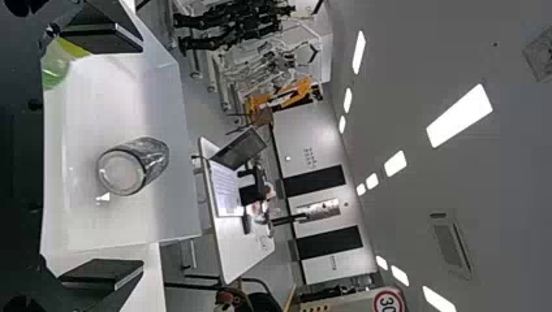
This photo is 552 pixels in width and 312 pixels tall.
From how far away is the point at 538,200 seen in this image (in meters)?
2.07

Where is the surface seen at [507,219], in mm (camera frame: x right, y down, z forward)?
(1987, 566, 2457)

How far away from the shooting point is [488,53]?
2224 mm

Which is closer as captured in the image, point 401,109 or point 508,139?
point 508,139

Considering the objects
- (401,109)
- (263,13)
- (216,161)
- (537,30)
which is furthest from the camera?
(401,109)

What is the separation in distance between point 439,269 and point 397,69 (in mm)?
3024

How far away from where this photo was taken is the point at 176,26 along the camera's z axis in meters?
3.06

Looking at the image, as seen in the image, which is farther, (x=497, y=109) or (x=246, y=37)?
(x=246, y=37)

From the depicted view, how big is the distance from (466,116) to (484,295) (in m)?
2.04

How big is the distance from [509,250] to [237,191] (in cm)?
259.5

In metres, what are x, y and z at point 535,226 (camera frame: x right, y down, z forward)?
(1.965, 0.557, 2.161)

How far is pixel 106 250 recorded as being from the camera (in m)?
0.37

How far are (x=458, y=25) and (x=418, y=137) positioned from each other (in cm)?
166.0

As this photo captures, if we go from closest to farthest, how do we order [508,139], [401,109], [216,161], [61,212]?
1. [61,212]
2. [216,161]
3. [508,139]
4. [401,109]

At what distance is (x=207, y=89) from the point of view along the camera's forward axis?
3.96m

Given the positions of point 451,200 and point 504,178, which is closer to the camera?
point 504,178

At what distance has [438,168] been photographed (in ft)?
11.55

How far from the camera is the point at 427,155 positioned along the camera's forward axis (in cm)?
371.4

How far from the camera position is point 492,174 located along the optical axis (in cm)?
250.4

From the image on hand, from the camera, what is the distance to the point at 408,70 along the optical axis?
3741mm

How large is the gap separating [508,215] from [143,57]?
3009mm

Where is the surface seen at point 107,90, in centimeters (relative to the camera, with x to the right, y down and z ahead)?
(-26.7, -10.0, 43.4)

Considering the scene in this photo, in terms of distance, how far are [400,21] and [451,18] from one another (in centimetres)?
112.8
